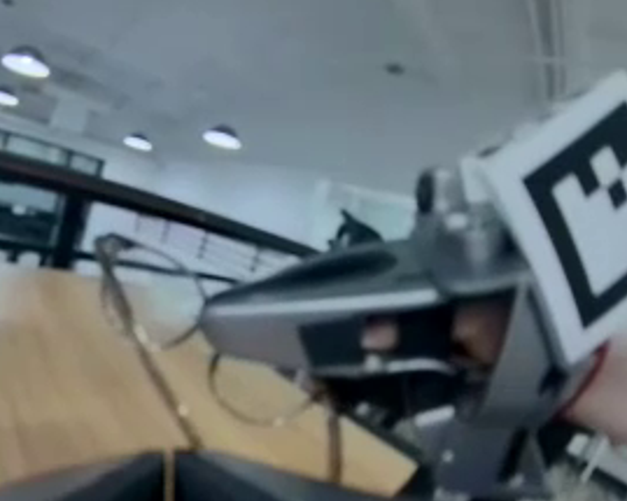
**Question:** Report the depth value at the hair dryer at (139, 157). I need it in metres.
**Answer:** can't see any hair dryer

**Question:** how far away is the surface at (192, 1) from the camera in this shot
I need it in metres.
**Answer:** around 3.35 m

